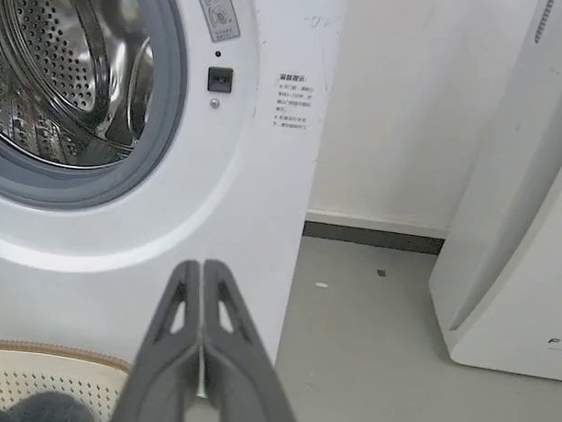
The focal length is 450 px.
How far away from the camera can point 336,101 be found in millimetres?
929

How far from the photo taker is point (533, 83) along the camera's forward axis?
26.14 inches

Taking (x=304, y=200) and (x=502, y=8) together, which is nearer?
(x=304, y=200)

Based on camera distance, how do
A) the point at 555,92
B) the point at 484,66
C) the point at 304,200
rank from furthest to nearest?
the point at 484,66, the point at 555,92, the point at 304,200

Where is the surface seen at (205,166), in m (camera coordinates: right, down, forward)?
(-0.077, -0.046, 0.463)

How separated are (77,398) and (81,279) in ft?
0.54

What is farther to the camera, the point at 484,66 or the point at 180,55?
the point at 484,66

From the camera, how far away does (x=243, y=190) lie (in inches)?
17.91

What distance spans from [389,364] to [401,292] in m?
0.20

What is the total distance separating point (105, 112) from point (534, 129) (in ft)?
2.21

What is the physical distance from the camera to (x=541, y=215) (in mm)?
637

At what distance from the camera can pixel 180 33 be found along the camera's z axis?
0.41 metres

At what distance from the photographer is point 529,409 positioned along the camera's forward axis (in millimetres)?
750

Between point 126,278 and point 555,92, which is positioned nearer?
point 126,278

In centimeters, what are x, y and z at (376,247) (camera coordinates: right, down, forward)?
(21.4, 8.5, 109.1)

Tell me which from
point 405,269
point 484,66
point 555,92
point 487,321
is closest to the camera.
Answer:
point 555,92

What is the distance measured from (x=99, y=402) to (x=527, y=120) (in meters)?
0.68

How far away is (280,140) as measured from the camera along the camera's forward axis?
0.43 m

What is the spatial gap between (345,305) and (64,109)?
0.66 m

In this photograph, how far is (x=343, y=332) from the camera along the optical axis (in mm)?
839

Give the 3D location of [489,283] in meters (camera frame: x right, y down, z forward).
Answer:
(0.312, 0.113, 0.747)

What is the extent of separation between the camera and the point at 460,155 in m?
0.96

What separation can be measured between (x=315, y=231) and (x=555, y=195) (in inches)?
20.50
